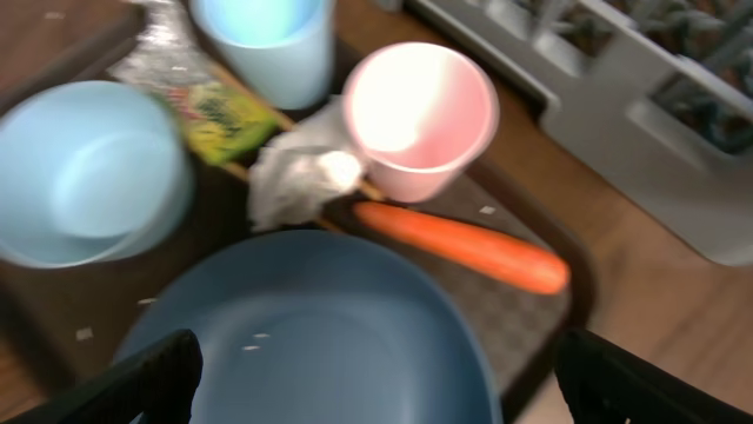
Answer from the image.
From the camera's view, does the pink cup sit left or right of the gripper? Answer: Right
Should the gripper move right or left so that it ends up closer to the carrot? Answer: Right
Is 10cm forward too short, in the sense that the gripper's fingertips would stop short of the carrot? Answer: Yep
To get to the carrot, what vertical direction in the photo does the pink cup need to move in? Answer: Down
